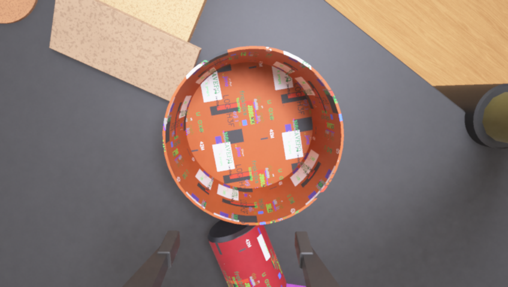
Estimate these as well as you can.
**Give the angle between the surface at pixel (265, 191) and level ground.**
Approx. 89 deg

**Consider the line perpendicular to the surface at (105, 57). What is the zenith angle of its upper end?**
Approx. 19 deg

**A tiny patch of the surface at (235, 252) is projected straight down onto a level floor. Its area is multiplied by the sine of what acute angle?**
Approx. 83 deg

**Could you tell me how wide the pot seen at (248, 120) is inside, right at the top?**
Approx. 18 cm

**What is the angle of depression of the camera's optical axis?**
Approx. 80 deg

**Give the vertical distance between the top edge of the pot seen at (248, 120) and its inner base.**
Approx. 11 cm

